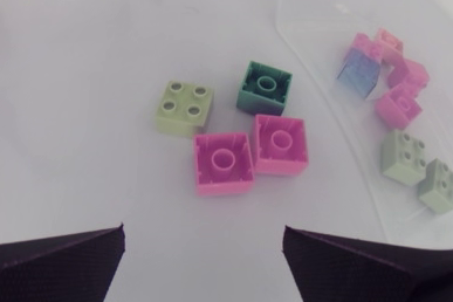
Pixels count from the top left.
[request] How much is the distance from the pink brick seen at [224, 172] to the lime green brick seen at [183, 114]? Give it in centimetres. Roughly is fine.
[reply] roughly 5 cm
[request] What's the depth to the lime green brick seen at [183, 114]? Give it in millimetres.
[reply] roughly 161 mm
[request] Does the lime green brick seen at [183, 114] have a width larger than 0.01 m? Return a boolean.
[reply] true
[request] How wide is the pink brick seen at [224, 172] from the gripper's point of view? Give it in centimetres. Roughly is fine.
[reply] roughly 3 cm
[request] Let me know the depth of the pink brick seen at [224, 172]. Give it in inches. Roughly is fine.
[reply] roughly 6 in
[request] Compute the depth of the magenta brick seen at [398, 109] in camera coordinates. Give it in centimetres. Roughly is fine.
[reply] roughly 16 cm
